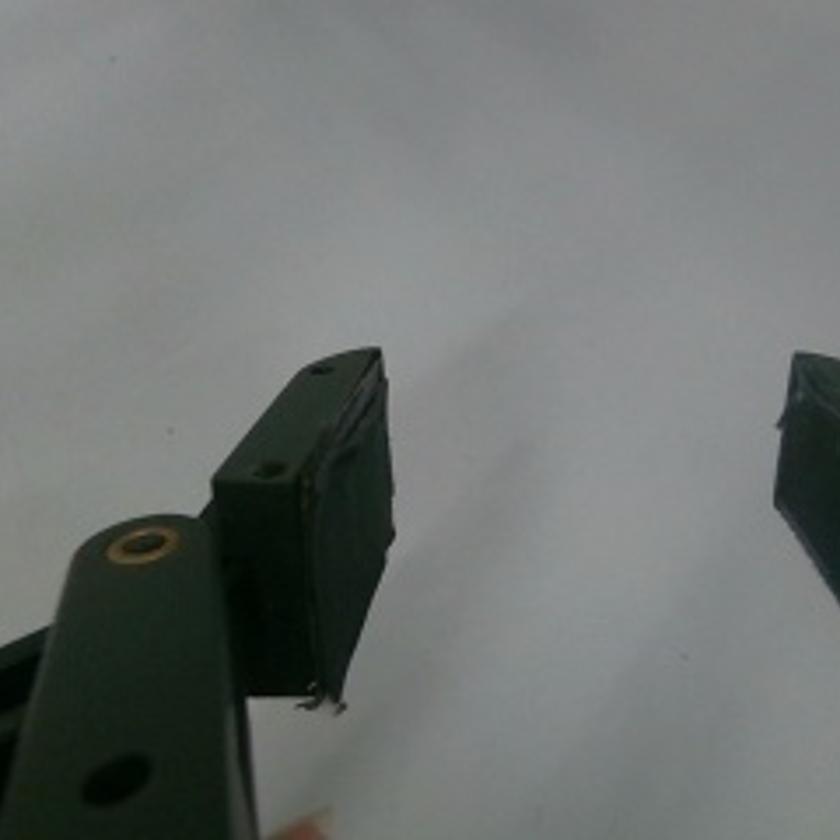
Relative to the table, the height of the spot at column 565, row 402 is zero inches.
